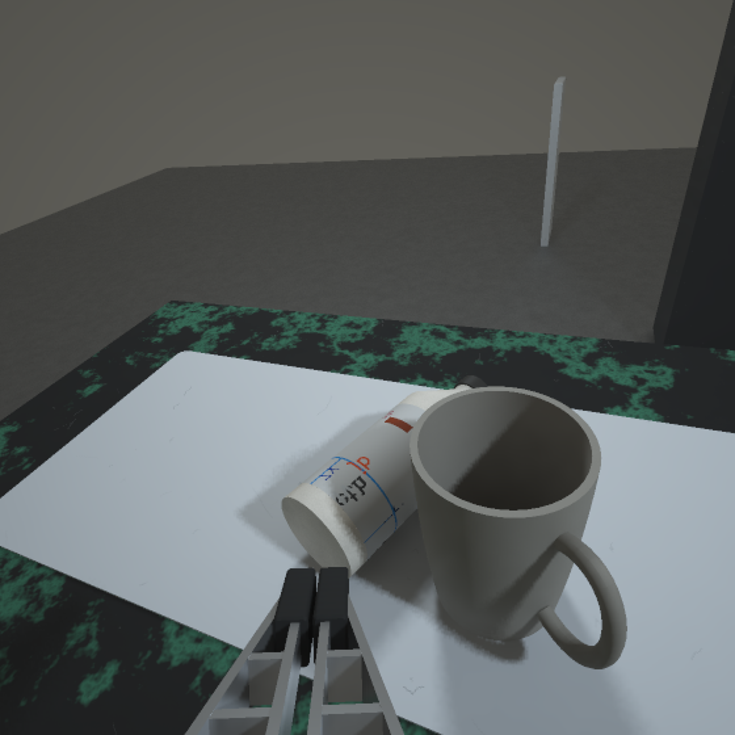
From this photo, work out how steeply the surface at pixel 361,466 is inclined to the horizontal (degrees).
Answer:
10
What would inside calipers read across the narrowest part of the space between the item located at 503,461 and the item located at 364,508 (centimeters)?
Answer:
2
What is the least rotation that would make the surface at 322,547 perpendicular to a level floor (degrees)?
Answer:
0
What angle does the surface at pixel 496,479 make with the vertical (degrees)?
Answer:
4
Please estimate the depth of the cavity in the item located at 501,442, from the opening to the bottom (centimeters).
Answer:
12
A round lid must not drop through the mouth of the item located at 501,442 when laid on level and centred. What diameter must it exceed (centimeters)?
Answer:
9
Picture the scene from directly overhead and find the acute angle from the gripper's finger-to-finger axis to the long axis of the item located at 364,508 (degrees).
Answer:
45
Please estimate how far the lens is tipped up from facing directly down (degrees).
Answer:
55
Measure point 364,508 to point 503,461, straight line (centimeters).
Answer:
9
